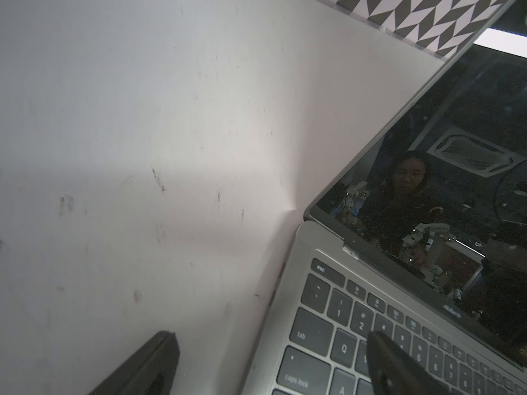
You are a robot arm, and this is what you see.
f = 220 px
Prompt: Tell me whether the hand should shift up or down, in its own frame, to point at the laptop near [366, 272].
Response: down

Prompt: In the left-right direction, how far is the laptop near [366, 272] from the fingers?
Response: 0.082 meters to the right

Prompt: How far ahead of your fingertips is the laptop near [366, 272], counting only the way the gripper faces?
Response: about 0.058 meters

